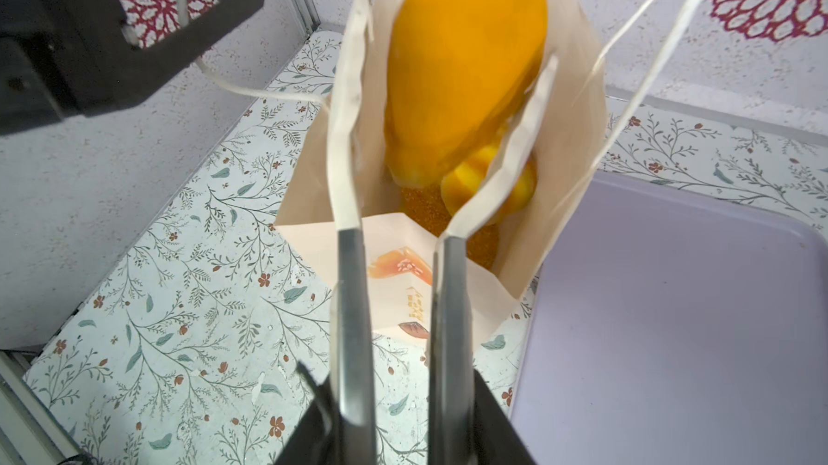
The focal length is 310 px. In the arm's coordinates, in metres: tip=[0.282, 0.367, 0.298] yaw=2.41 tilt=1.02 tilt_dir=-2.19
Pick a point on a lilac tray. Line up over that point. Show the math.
Lilac tray: pixel (684, 383)
Going straight down, the gripper lands at: (402, 386)
Gap right in the picture ~ 0.226 m
Gap up in the picture ~ 0.011 m
Picture right, in the arm's axes = (cos(yaw), sin(yaw)) = (cos(2.41), sin(2.41)) = (-0.744, 0.668)
Picture up, in the arm's axes = (-sin(yaw), cos(yaw)) = (-0.668, -0.744)
Move = gap right * picture right + gap up * picture up = 0.226 * (-0.744, 0.668) + 0.011 * (-0.668, -0.744) = (-0.175, 0.143) m
Target = tip + move = (0.282, 0.367) + (-0.175, 0.143) = (0.107, 0.510) m
Distance to move = sqrt((-0.175)**2 + 0.143**2) = 0.226 m
Lined up before moving (within 0.02 m)? 0.226 >= 0.02, so no
